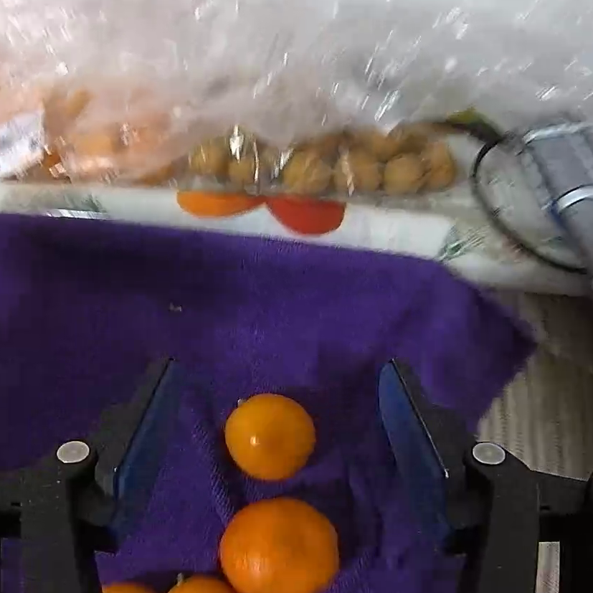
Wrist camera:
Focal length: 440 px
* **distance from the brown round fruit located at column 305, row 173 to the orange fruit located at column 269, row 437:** 13.7 cm
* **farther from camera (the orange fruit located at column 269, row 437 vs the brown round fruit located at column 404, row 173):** The brown round fruit
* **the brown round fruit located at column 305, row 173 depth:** 23.1 cm
